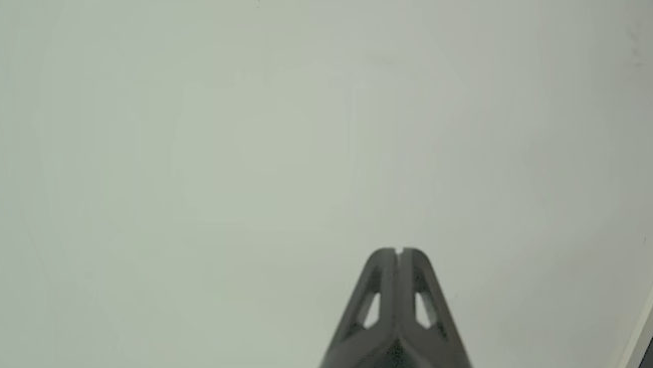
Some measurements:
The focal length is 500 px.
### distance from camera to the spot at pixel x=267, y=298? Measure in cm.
67.3 centimetres.

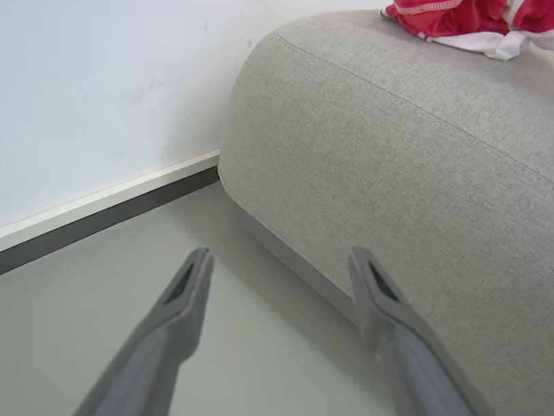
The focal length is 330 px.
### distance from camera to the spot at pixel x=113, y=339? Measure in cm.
40.4 centimetres.

